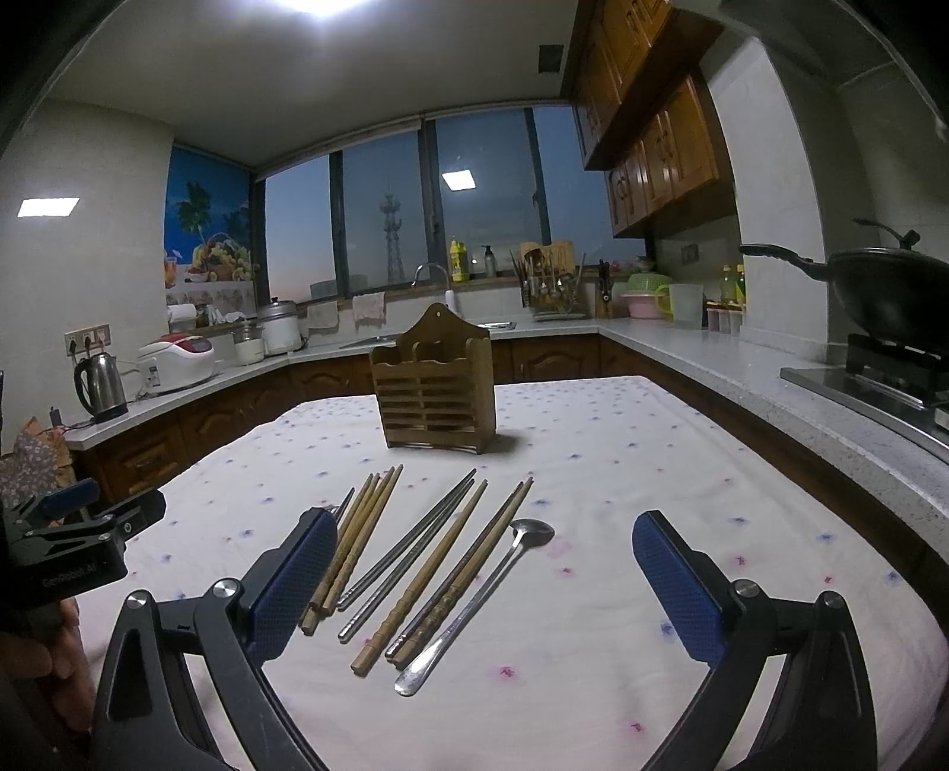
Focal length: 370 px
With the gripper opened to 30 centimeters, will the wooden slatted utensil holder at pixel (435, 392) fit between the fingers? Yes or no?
yes
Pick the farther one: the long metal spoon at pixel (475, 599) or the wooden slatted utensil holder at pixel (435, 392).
the wooden slatted utensil holder
